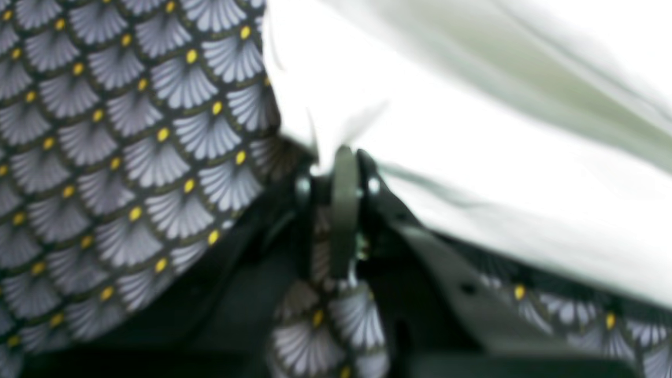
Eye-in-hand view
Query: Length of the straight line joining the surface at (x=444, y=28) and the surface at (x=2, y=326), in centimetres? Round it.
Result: 25 centimetres
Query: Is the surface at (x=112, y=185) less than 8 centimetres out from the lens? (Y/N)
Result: N
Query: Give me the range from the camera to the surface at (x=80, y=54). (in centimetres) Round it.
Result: 15 centimetres
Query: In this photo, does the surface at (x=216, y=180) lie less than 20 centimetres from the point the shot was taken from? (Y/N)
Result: Y
